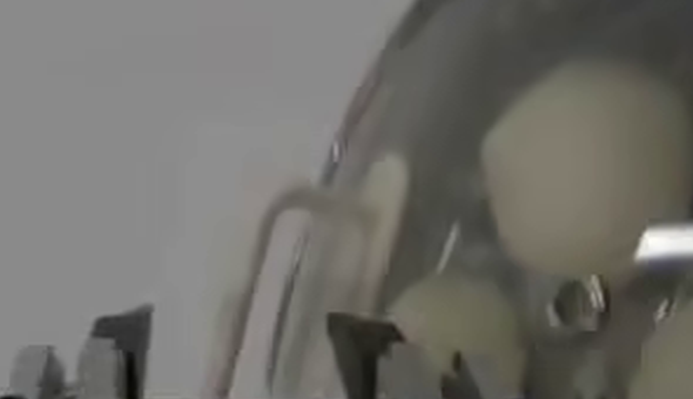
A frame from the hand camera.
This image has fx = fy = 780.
The nearer to the camera, of the surface at column 219, row 273 and the surface at column 649, row 177, is the surface at column 649, row 177.
The nearer to the camera, of the surface at column 543, row 207 and the surface at column 165, row 130, is the surface at column 543, row 207.
The nearer to the camera, of the surface at column 651, row 207 and the surface at column 1, row 174, is the surface at column 651, row 207.
From the surface at column 649, row 177 to the surface at column 543, row 207 it is 4 cm.
The distance from the camera to the surface at column 294, row 50 is 62 cm.
The distance separating the surface at column 219, row 273 and the surface at column 1, row 174 is roughly 17 cm.
